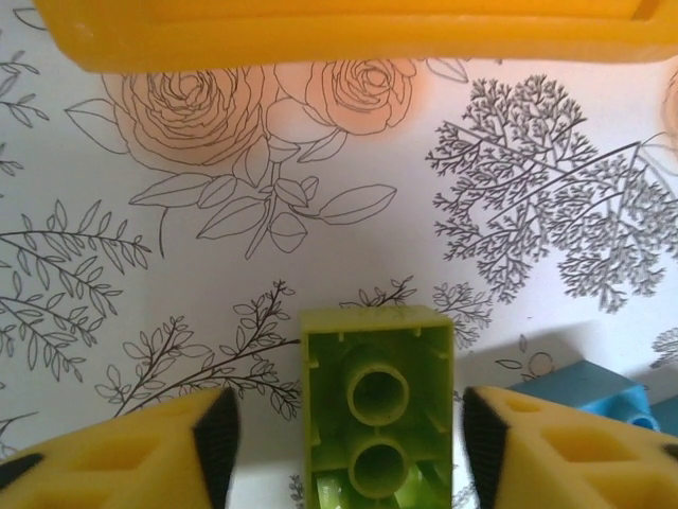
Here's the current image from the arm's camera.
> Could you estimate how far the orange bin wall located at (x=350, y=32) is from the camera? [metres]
Estimated at 0.072 m.
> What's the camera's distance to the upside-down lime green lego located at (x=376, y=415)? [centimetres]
Around 8.9 cm.
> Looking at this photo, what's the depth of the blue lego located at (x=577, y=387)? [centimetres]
Somewhere near 10.4 cm.
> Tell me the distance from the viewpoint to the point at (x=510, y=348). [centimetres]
11.3 cm.
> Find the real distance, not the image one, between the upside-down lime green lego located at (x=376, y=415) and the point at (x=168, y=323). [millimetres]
roughly 54 mm
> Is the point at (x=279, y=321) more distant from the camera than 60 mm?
Yes
